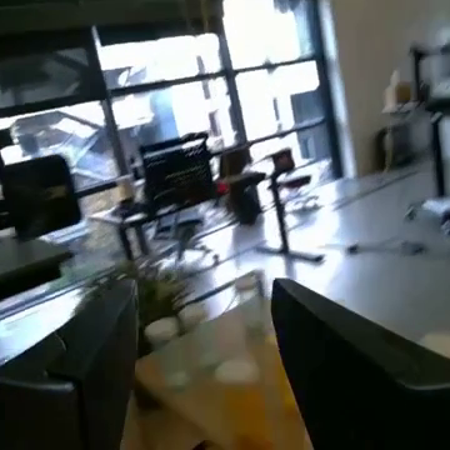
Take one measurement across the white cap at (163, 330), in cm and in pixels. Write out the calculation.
Real span ≈ 3.0 cm
Edge pixels: (148, 338), (178, 323)
Apparent span = √((178 − 148)² + (338 − 323)²) = 34 px
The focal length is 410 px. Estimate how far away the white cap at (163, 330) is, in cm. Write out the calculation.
Distance from the camera = focal length × real span ÷ apparent span = 410 × 3.0 ÷ 34 = 36.2 cm
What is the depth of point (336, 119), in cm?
484.4
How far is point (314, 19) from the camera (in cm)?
459.9
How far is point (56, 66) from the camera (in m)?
3.47
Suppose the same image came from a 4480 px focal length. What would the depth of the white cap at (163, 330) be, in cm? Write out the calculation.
Distance from the camera = focal length × real span ÷ apparent span = 4480 × 3.0 ÷ 34 = 395.3 cm
